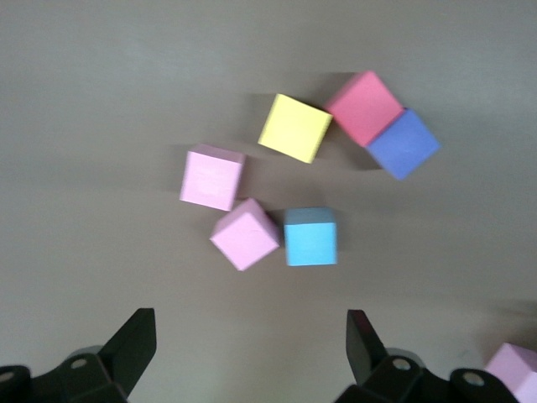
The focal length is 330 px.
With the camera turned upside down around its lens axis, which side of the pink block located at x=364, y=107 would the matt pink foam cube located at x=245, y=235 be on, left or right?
right
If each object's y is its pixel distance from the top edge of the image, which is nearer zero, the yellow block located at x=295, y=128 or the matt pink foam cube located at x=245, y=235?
the yellow block
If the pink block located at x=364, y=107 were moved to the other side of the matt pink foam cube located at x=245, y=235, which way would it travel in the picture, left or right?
left
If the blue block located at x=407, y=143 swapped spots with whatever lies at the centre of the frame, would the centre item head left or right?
right
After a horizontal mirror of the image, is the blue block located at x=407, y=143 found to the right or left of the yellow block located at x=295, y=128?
left
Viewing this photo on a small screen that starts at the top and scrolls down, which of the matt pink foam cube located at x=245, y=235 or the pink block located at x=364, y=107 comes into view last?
the matt pink foam cube
